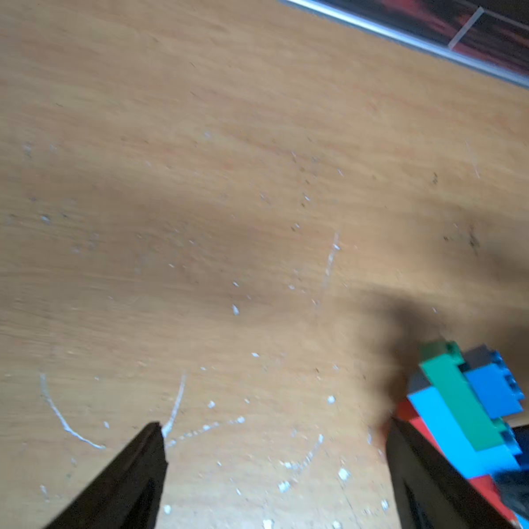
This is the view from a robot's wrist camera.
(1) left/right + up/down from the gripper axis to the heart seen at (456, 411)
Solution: Right 12.1 centimeters, down 7.7 centimeters
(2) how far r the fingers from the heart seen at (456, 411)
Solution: Roughly 16.0 centimeters
